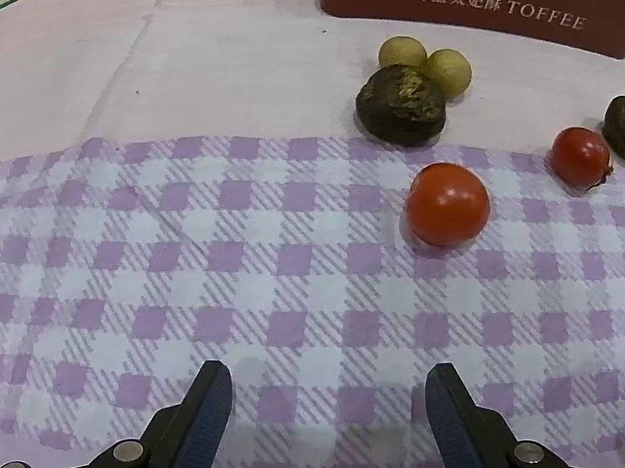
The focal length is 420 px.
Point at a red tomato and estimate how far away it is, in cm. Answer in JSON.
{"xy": [446, 198], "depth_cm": 13.9}
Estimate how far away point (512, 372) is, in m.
0.137
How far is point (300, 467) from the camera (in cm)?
12.3
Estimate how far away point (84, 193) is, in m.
0.163
